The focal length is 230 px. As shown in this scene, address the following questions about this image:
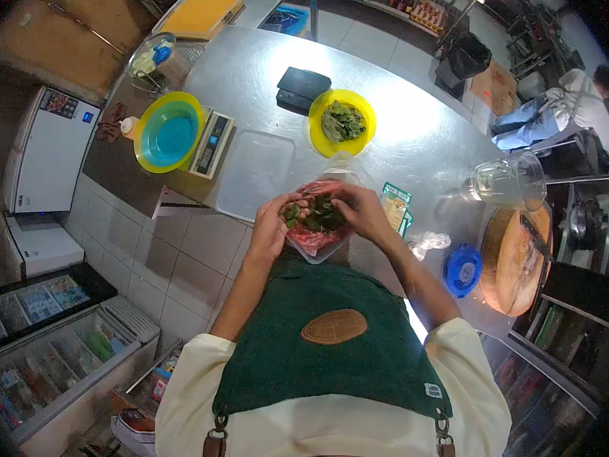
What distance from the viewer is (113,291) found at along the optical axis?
4.870 feet

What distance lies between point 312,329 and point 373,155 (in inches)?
18.31

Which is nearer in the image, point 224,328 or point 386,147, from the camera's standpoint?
point 224,328

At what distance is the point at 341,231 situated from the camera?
55.4 centimetres

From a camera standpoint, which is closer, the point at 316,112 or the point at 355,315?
the point at 355,315

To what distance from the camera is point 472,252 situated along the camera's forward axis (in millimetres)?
577

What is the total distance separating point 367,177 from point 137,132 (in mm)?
641

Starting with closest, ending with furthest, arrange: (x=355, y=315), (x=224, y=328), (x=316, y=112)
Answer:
(x=355, y=315) → (x=224, y=328) → (x=316, y=112)

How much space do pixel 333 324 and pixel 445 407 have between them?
0.18 meters

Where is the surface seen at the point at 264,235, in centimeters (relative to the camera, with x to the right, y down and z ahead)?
(-7.4, 1.3, 42.4)

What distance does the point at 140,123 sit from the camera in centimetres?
47.9

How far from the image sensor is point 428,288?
380 mm

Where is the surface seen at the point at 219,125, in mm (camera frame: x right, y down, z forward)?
(-219, -268, 536)

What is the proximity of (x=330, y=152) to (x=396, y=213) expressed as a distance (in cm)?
23.3

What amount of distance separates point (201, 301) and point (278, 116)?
4.700 ft

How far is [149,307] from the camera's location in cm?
152.5

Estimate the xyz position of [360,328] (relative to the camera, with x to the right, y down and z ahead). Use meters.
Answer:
(0.070, 0.123, 0.265)

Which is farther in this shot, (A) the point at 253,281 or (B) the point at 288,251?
(B) the point at 288,251

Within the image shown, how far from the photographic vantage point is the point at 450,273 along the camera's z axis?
0.57 m

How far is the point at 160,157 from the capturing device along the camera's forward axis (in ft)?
1.58

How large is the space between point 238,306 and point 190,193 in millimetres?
465

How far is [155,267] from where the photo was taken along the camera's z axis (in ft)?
4.96

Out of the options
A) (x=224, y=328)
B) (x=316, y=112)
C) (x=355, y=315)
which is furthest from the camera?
(x=316, y=112)
